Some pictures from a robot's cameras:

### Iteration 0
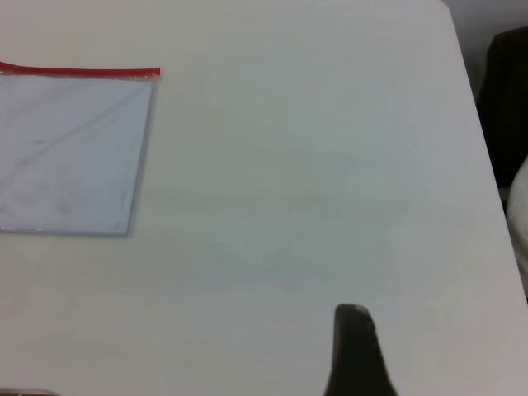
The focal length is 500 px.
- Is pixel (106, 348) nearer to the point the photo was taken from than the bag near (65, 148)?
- yep
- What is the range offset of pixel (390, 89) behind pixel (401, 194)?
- Something like 8.7 cm.

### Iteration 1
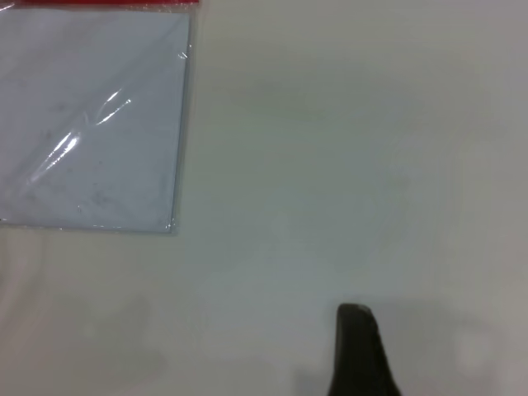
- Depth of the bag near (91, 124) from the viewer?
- Around 48.4 cm.

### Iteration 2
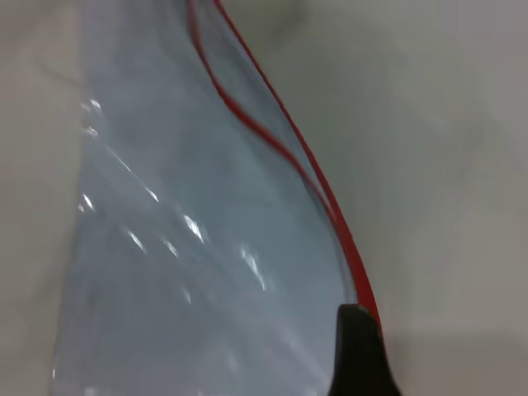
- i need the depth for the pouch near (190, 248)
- The depth is 36.5 cm.
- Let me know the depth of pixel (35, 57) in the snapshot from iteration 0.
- Depth: 65.4 cm.

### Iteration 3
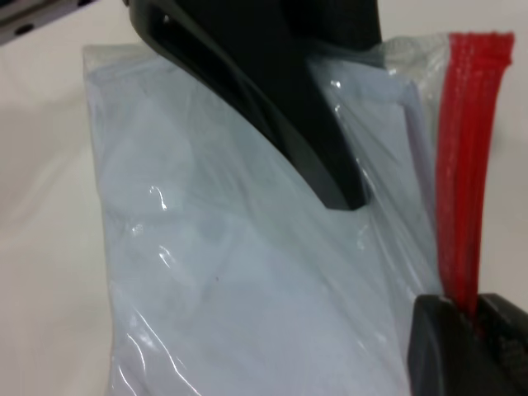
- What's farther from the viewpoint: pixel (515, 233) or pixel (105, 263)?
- Farther: pixel (105, 263)
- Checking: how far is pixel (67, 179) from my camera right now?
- 33.5 cm or so.
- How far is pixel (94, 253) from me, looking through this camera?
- It's 31.1 cm away.
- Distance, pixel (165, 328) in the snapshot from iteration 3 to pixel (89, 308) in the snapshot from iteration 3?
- Around 5.2 cm.
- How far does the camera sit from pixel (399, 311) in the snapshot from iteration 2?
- 33.4 cm from the camera.

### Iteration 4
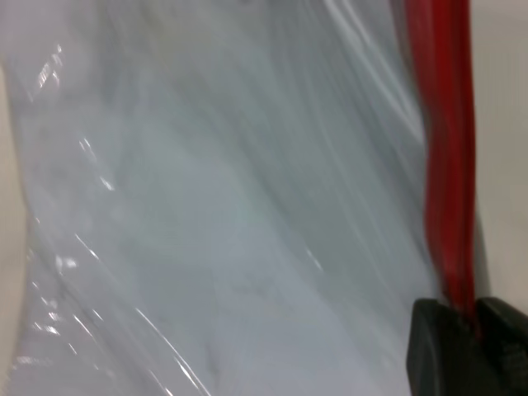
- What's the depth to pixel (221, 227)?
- The camera is 23.9 cm from pixel (221, 227).
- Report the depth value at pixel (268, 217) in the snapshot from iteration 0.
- Depth: 54.3 cm.
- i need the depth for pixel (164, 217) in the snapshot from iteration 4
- It's roughly 24.7 cm from the lens.
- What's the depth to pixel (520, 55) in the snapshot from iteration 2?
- Roughly 37.1 cm.
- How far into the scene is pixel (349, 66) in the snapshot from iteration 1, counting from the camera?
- The camera is 48.3 cm from pixel (349, 66) in the snapshot from iteration 1.
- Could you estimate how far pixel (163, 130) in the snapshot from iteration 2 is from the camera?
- It's roughly 39.5 cm from the lens.
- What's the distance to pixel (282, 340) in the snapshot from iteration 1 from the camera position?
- I'd say 43.1 cm.
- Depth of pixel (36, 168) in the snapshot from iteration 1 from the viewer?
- The depth is 47.8 cm.
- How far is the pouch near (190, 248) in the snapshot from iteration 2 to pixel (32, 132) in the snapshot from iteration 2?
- Around 17.2 cm.
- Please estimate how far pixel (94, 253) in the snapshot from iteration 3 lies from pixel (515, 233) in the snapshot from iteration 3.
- Somewhere around 23.6 cm.
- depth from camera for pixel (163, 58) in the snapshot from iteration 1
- The depth is 49.6 cm.
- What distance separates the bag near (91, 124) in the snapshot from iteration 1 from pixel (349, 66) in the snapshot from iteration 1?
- About 25.4 cm.
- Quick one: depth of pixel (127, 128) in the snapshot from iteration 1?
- 48.1 cm, roughly.
